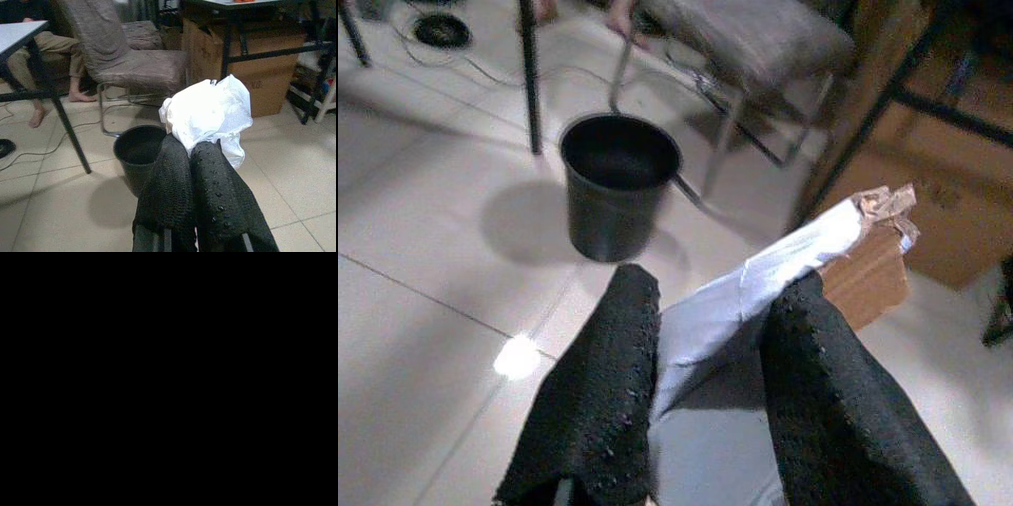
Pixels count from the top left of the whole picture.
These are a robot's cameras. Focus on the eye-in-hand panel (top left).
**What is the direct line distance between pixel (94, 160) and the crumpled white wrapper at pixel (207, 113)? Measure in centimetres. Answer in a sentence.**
Measured point to point, pixel (94, 160) and the crumpled white wrapper at pixel (207, 113) are 110.0 centimetres apart.

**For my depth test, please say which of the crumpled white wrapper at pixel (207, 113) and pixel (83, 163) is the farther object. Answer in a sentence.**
As for the crumpled white wrapper at pixel (207, 113) and pixel (83, 163), the farther away is pixel (83, 163).

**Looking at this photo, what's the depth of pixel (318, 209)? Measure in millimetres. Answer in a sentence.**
The camera is separated from pixel (318, 209) by 844 millimetres.

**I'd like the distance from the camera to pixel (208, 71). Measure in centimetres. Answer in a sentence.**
Pixel (208, 71) sits 113.2 centimetres from the camera.

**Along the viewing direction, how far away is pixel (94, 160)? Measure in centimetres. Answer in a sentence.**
Along the camera's viewing axis, pixel (94, 160) is 110.2 centimetres out.

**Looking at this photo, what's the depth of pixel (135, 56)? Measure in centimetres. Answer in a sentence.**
From the viewpoint of this photo, pixel (135, 56) is 114.5 centimetres away.

